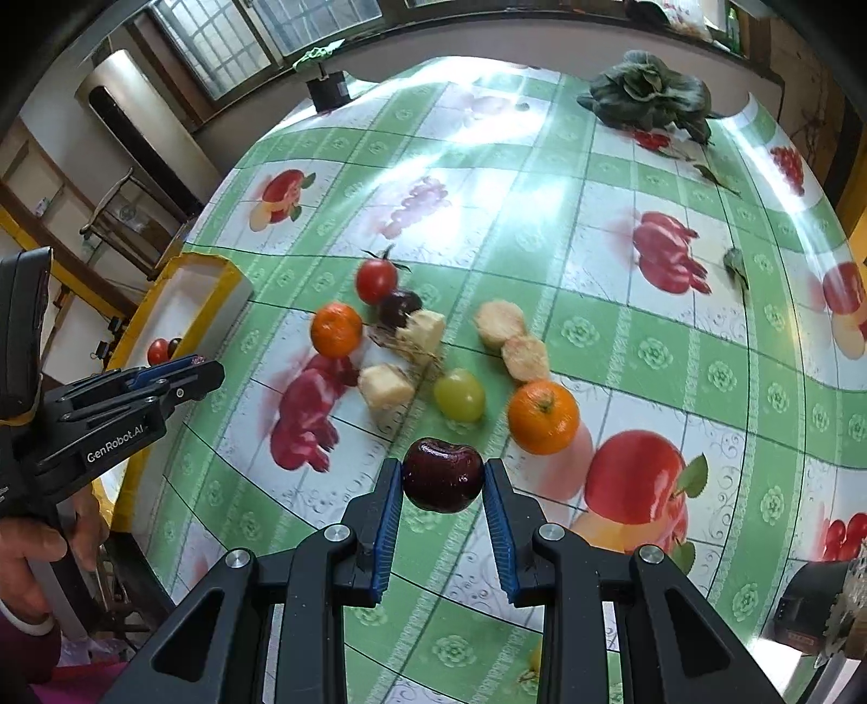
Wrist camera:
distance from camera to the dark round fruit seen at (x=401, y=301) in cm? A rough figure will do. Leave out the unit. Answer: 20
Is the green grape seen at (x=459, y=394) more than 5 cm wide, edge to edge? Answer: No
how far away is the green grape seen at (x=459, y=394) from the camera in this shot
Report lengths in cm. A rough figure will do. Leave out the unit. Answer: 17
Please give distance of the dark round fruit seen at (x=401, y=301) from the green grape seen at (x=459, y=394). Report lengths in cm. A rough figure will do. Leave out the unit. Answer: 7
